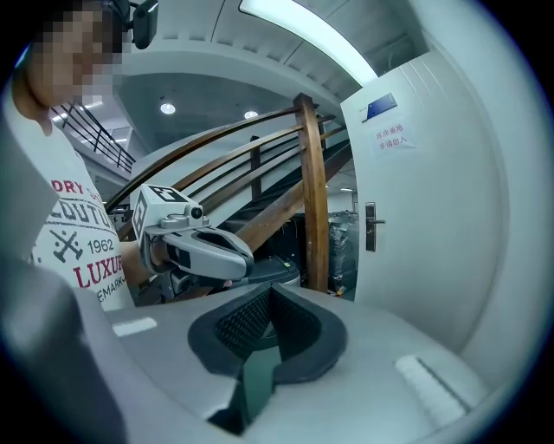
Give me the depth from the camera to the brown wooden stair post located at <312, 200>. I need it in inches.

45.3 inches.

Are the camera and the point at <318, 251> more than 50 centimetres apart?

Yes.

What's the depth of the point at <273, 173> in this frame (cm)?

258.2 centimetres.

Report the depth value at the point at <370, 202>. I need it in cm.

80.9 centimetres.

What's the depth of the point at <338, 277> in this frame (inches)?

59.8 inches.

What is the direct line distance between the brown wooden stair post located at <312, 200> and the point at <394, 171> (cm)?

67.7 centimetres.

